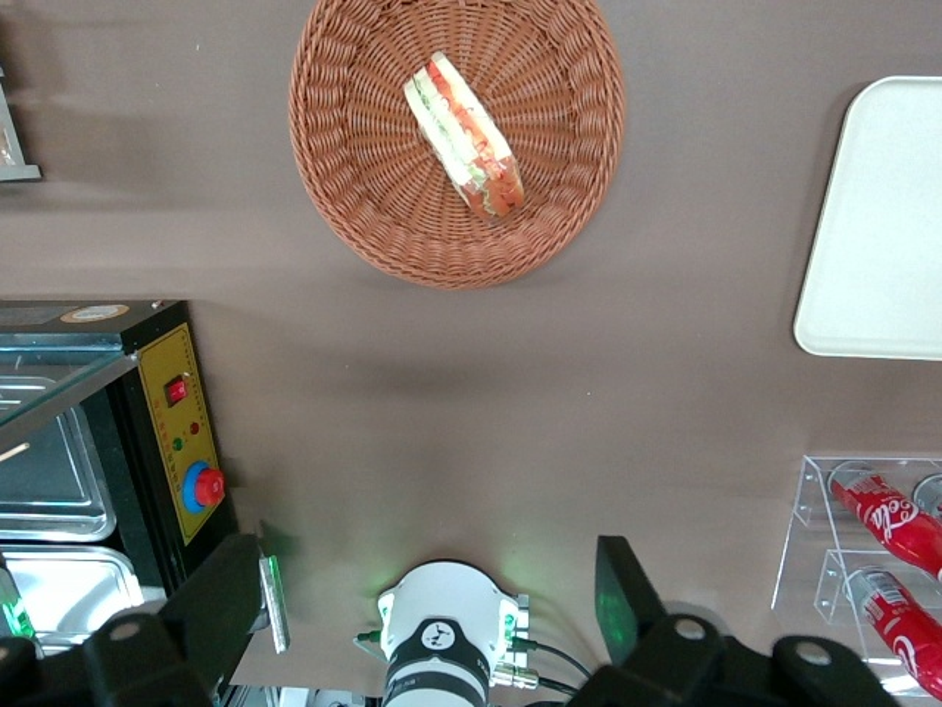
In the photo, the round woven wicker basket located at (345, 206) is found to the left of the gripper.
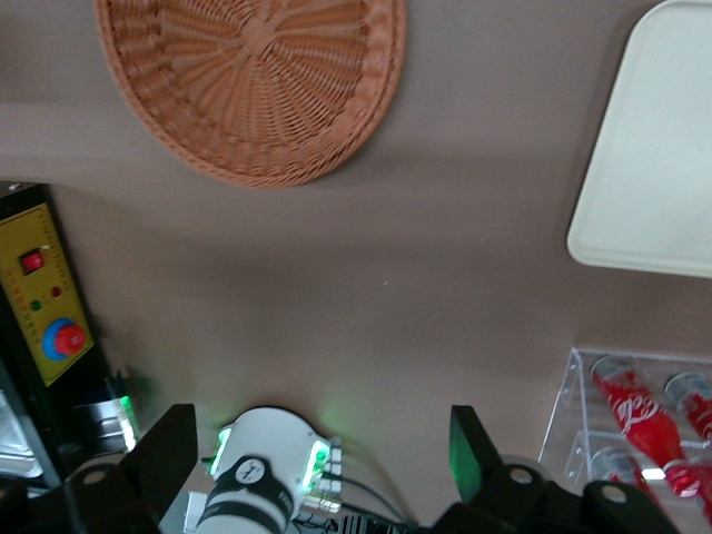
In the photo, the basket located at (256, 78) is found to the left of the gripper.
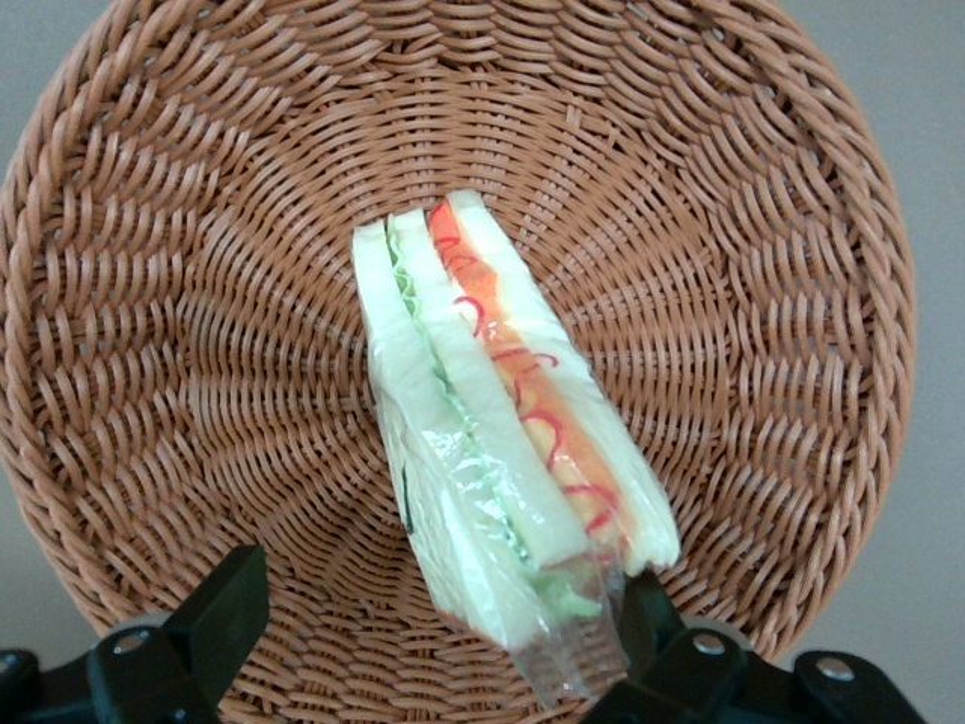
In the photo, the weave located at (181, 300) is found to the left of the gripper.
